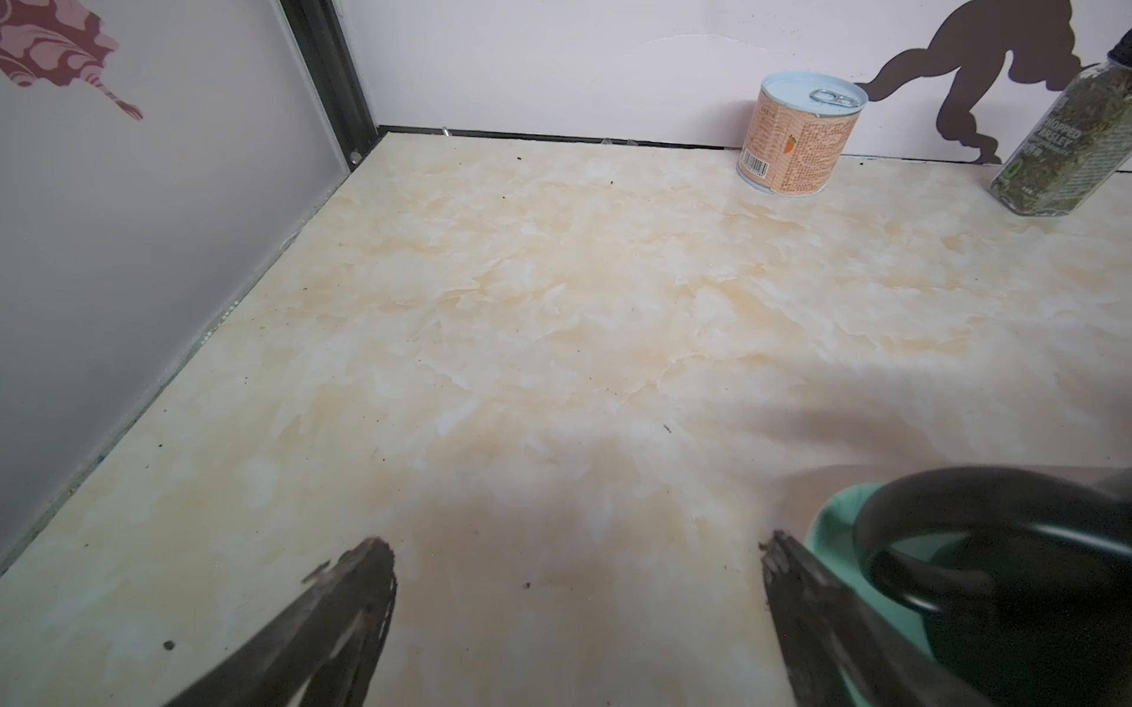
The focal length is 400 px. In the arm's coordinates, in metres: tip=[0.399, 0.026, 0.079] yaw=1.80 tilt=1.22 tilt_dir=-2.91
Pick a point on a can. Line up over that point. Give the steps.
Can: pixel (808, 109)
Going straight down, the gripper lands at: (569, 623)
Gap right in the image ≈ 0.171 m
Gap up in the image ≈ 0.274 m
Image right, in the arm's axes = (cos(yaw), sin(yaw)) = (cos(1.80), sin(1.80)) = (-0.227, 0.974)
Image up, in the arm's axes = (-sin(yaw), cos(yaw)) = (-0.974, -0.227)
Move = gap right × image right + gap up × image up = 0.171 × (-0.227, 0.974) + 0.274 × (-0.974, -0.227) = (-0.306, 0.104) m
Target = tip + move = (0.399, 0.026) + (-0.306, 0.104) = (0.093, 0.130) m
Length of the move = √((-0.306)² + 0.104²) = 0.323 m
Lined up before moving (within 0.02 m)? 0.323 ≥ 0.02, so no
